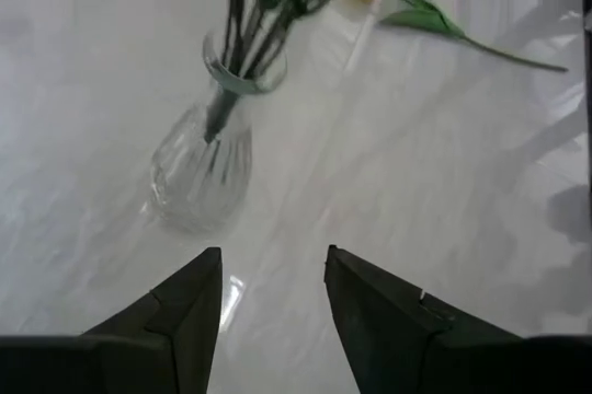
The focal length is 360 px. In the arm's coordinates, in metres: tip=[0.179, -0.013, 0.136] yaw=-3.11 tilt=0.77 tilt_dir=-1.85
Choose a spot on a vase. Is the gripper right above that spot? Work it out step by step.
Vase: pixel (203, 157)
Where the gripper would land: (197, 306)
Offset right in the image ~ -0.001 m
Offset up in the image ~ 0.116 m
Image right, in the arm's axes = (cos(yaw), sin(yaw)) = (cos(-3.11), sin(-3.11)) = (-1.000, -0.032)
Image up, in the arm's axes = (-sin(yaw), cos(yaw)) = (0.032, -1.000)
Move = offset right * image right + offset up * image up = -0.001 * (-1.000, -0.032) + 0.116 * (0.032, -1.000) = (0.005, -0.116) m
New position = tip + move = (0.179, -0.013) + (0.005, -0.116) = (0.184, -0.129) m
Distance to move = sqrt(0.005**2 + (-0.116)**2) = 0.116 m
Lined up (within 0.02 m)? 0.116 >= 0.02, so no
